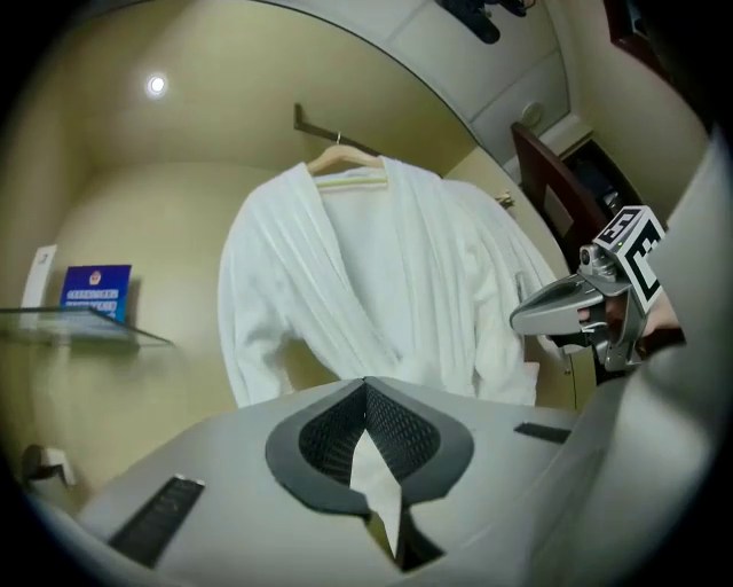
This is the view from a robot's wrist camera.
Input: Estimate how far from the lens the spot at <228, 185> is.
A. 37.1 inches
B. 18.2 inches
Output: B
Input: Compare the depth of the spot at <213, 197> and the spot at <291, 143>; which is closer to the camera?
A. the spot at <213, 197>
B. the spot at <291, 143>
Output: A
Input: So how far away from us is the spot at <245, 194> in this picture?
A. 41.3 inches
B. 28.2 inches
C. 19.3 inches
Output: C
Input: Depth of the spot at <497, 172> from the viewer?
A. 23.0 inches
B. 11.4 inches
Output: A
